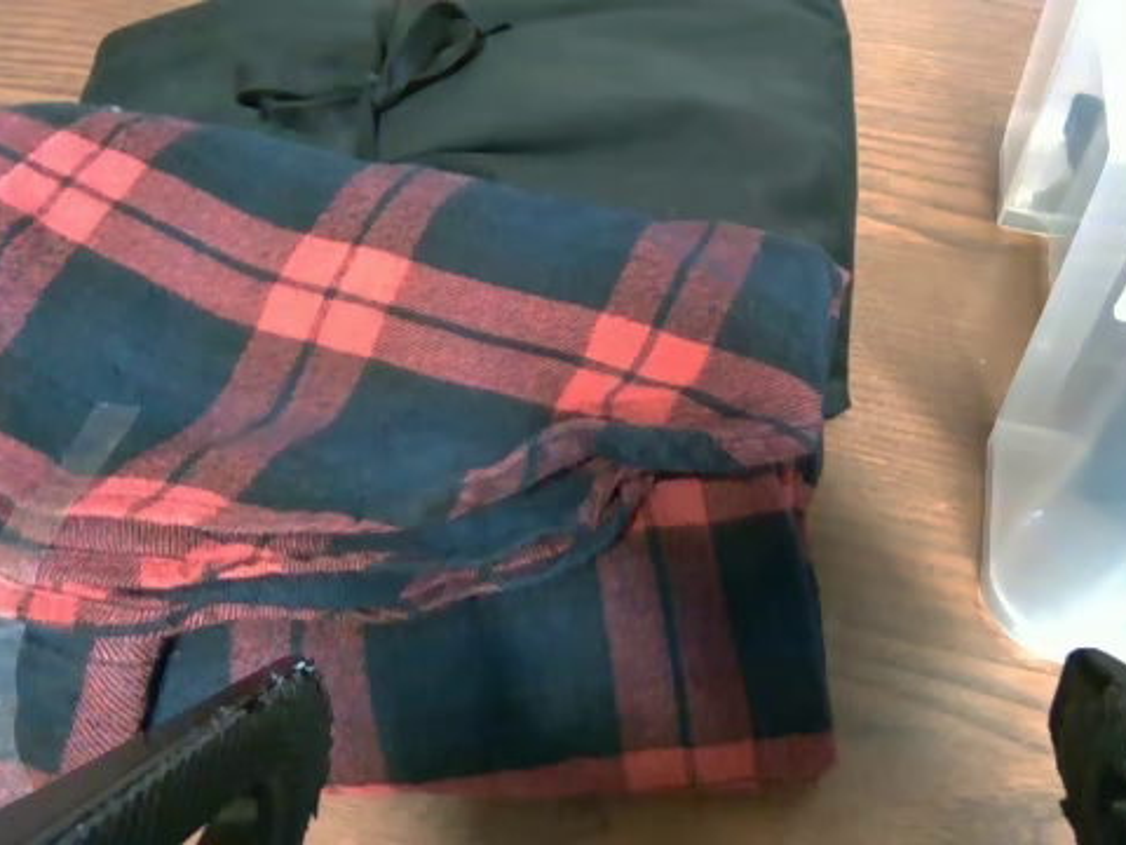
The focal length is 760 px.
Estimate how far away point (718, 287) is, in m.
0.187
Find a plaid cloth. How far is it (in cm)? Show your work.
Position in the image: (449, 482)
Opposite edges: (383, 165), (383, 787)
Size in the image = 787 − 165 = 622 px
True size ≈ 15.4 cm
Distance from the camera = focal length × true size / size in the image = 760 × 15.4 / 622 = 18.8 cm
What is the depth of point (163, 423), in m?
0.183
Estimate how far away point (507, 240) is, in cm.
19.5
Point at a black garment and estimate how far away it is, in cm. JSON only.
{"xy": [658, 106], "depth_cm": 24.6}
